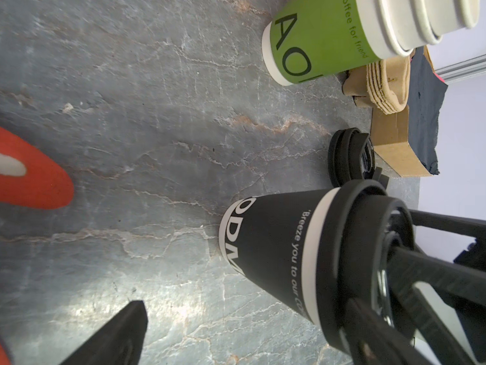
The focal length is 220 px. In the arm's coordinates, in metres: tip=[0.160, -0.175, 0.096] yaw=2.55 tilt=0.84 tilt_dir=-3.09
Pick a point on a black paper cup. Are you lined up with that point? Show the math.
Black paper cup: at (281, 233)
Going straight down, the gripper lands at: (162, 263)
Error right in the image ≈ 0.033 m
Error up in the image ≈ 0.027 m
Image right, in the arm's axes = (cos(yaw), sin(yaw)) = (cos(2.55), sin(2.55)) = (-0.830, 0.558)
Image up, in the arm's axes = (-sin(yaw), cos(yaw)) = (-0.558, -0.830)
Move = error right * image right + error up * image up = 0.033 * (-0.830, 0.558) + 0.027 * (-0.558, -0.830) = (-0.042, -0.004) m
Target = tip + move = (0.160, -0.175) + (-0.042, -0.004) = (0.118, -0.179) m
Distance to move = sqrt((-0.042)^2 + (-0.004)^2) = 0.042 m
Lined up (within 0.02 m)? 0.042 >= 0.02, so no
